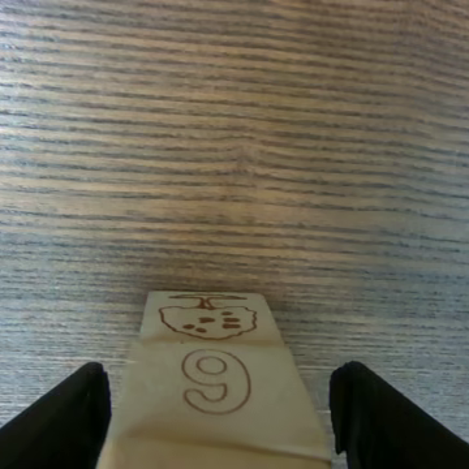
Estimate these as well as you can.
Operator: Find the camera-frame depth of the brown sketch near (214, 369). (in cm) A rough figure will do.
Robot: Approximately 8 cm.
